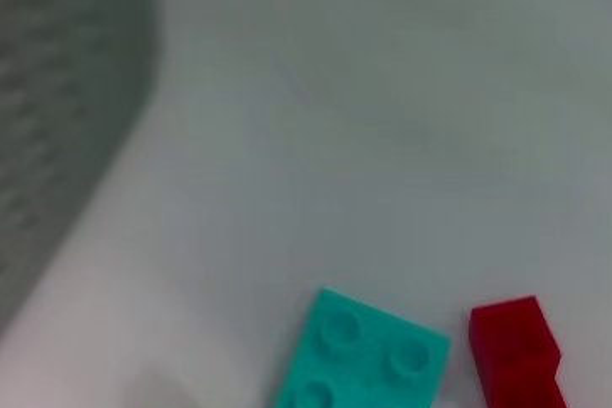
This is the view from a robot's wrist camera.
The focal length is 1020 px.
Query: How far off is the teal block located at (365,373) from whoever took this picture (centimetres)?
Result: approximately 21.9 centimeters
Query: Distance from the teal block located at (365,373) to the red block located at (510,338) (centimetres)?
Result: approximately 3.3 centimeters
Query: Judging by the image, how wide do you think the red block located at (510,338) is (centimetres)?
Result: approximately 1.8 centimeters
